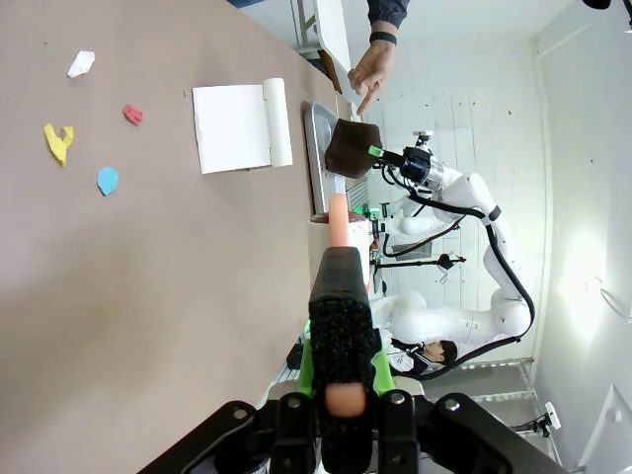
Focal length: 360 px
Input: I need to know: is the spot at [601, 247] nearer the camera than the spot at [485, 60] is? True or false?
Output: true
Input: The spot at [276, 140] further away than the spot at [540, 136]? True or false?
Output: false
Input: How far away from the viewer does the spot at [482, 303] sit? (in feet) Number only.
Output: 12.0
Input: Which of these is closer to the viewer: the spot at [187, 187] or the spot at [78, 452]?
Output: spot at [78, 452]
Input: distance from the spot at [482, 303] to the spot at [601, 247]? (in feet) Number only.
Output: 5.2
